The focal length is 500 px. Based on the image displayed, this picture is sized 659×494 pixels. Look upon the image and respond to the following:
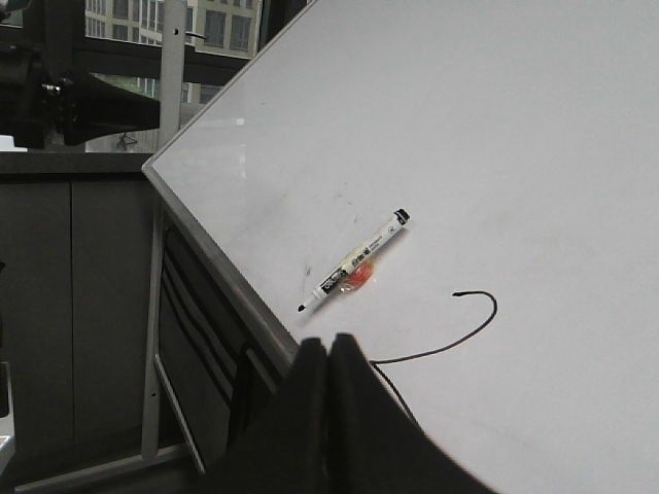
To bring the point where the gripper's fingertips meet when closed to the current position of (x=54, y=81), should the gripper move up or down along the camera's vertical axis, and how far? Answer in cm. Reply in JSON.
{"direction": "up", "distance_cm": 14.2}

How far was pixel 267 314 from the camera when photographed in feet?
1.715

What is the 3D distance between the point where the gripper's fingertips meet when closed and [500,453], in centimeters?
26.4

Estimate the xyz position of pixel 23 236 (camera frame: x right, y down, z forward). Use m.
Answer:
(-0.594, 0.000, 0.973)

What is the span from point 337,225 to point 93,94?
26.5cm

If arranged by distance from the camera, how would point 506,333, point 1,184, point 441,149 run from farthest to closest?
point 1,184 > point 441,149 > point 506,333

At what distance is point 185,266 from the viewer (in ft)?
2.857

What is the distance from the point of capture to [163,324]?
1.074 meters

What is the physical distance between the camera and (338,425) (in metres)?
0.090

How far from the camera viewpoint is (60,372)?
44.75 inches

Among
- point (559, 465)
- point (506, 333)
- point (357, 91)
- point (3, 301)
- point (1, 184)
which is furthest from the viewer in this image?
point (3, 301)

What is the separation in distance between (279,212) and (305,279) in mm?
125

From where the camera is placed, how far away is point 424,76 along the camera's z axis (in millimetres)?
610

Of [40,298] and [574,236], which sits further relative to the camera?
[40,298]

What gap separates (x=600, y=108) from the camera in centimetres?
43.7

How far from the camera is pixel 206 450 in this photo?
2.825 feet

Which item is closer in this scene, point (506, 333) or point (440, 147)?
point (506, 333)

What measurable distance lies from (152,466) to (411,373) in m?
1.182

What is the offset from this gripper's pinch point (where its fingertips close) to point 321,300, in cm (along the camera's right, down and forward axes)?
(-1.2, 3.0, 37.3)

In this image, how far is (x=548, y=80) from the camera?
0.490 m

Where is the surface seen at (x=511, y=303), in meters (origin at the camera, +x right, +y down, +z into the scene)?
(0.136, 0.051, 0.386)

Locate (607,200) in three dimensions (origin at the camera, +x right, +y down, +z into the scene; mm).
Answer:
(209, -28, 389)

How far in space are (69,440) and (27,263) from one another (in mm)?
488

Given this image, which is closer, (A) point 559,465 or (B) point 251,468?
(B) point 251,468

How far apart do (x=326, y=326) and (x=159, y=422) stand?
102.0 cm

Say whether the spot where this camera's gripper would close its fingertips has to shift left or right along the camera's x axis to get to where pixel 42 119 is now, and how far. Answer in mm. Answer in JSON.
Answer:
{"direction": "left", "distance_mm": 195}

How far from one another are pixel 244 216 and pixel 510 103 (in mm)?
346
